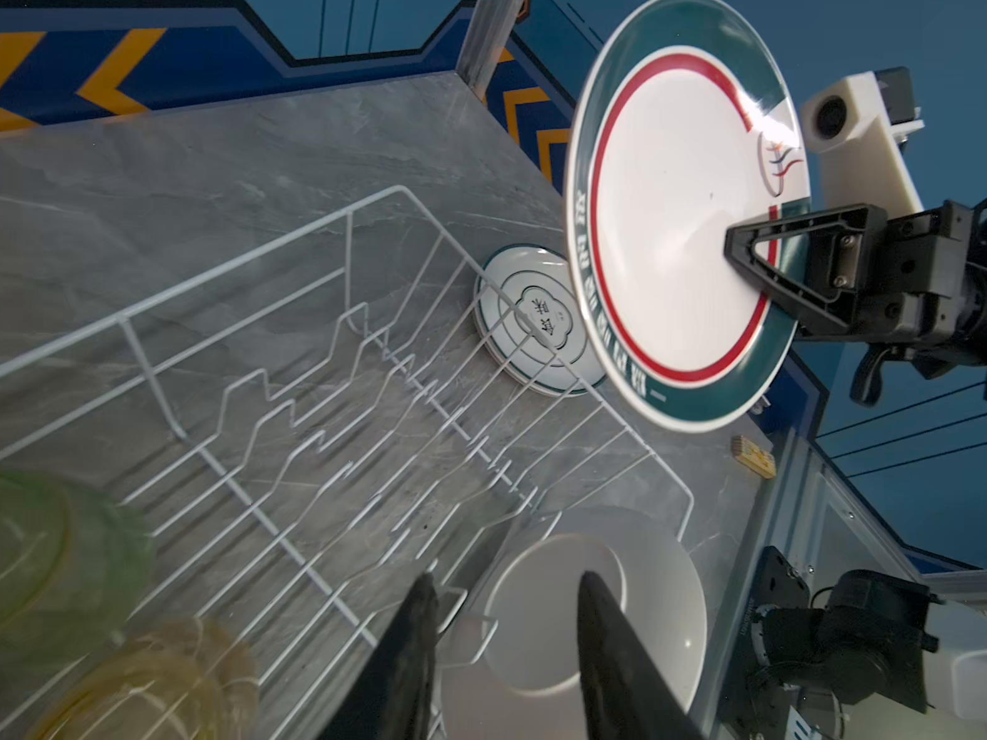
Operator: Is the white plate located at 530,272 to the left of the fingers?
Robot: No
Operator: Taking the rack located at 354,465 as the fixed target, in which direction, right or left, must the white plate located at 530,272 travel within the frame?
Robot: Left
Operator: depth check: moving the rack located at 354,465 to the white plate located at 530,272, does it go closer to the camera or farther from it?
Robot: Farther
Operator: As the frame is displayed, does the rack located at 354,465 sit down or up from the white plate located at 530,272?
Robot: Down
